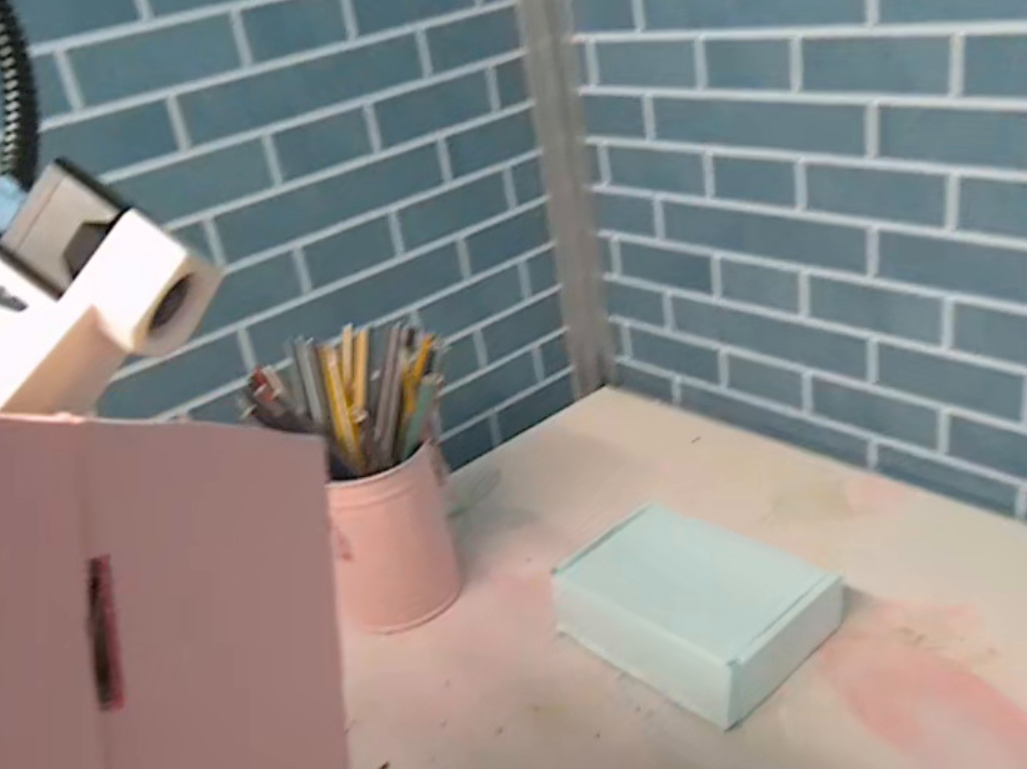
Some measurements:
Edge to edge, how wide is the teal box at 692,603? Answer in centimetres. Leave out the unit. 15.6
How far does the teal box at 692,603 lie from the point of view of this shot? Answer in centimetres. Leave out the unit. 61.0
